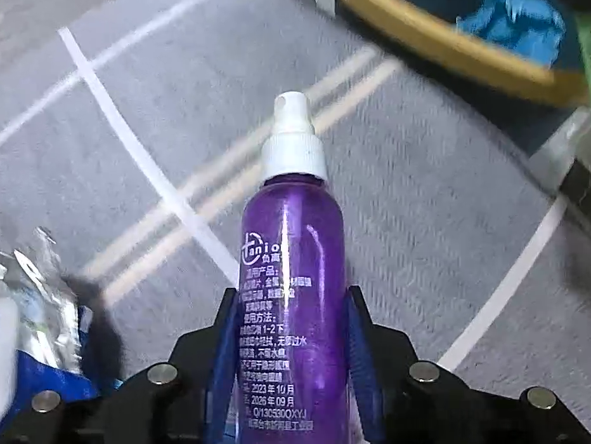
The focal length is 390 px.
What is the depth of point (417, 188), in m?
0.166
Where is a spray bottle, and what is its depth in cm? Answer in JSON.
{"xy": [292, 364], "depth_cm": 9.2}
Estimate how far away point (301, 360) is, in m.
0.093
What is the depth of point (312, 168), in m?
0.123
